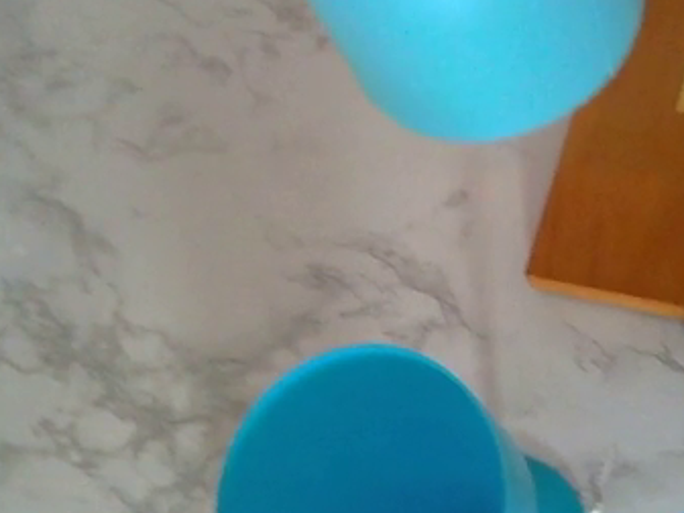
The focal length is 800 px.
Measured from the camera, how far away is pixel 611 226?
0.355 metres

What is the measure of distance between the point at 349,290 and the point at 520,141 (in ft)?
0.385

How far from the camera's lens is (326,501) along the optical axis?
0.708ft

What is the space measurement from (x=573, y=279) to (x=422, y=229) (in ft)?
0.307

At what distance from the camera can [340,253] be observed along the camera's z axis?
1.425ft

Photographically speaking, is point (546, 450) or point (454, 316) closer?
point (546, 450)

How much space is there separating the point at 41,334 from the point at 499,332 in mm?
277

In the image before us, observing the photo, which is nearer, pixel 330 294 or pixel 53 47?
pixel 330 294

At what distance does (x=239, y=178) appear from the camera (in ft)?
1.582

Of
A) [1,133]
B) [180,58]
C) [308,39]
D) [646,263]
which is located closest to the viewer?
[646,263]

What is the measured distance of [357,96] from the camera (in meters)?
0.470

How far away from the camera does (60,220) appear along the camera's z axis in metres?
0.528

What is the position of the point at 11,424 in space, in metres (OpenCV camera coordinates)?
(-0.188, 0.098, 0.482)

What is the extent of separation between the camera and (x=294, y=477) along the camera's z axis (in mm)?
220

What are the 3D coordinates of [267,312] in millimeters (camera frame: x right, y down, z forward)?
(-39, 31, 439)

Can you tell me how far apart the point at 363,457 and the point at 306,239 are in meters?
0.240

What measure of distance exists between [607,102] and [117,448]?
31.2 centimetres

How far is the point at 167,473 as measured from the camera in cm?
42.6

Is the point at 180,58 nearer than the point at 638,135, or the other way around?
the point at 638,135

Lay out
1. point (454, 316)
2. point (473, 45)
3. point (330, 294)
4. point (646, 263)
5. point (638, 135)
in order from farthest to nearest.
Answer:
point (330, 294), point (454, 316), point (638, 135), point (646, 263), point (473, 45)

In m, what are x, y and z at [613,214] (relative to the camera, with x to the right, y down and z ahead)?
(0.124, -0.020, 0.357)

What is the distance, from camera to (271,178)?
47.3cm
